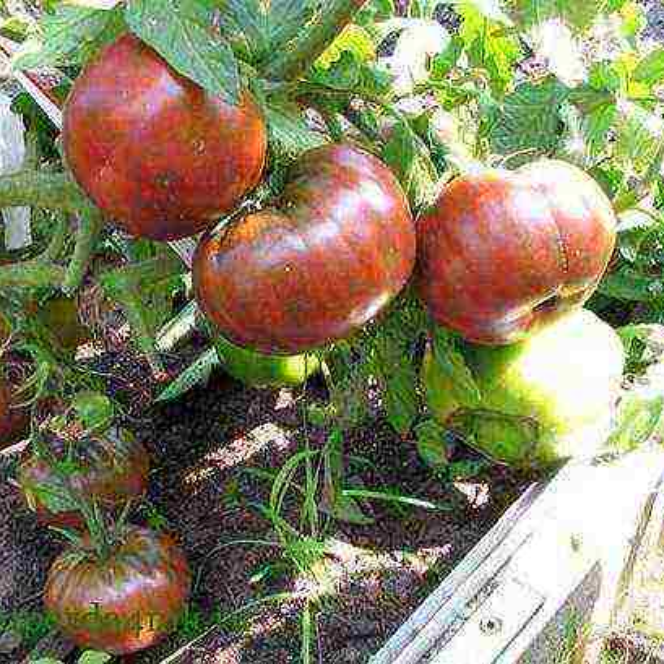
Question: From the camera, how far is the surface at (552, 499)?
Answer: The range from the camera to the surface at (552, 499) is 96.4cm.

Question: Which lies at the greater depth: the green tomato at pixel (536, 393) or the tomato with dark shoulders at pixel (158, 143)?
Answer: For the green tomato at pixel (536, 393) versus the tomato with dark shoulders at pixel (158, 143), the deeper object is the green tomato.

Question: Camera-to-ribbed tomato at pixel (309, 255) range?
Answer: From the viewpoint of this photo, the ribbed tomato at pixel (309, 255) is 75.0cm away.

